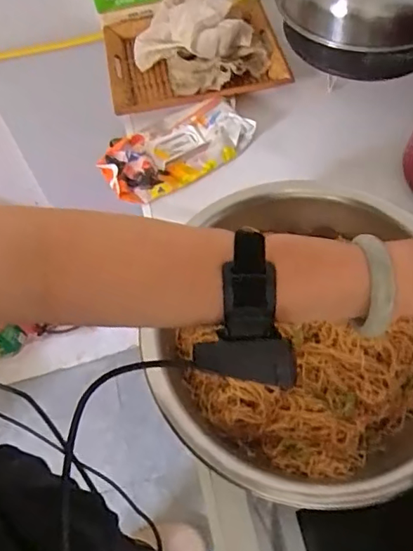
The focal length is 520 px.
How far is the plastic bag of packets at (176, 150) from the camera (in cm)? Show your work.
Edges: (109, 186), (253, 120)
True size ≈ 26.8 cm
Apparent size = √((253 − 109)² + (186 − 120)²) = 158 px
Distance = focal length × true size / apparent size = 520 × 26.8 / 158 = 88.2 cm
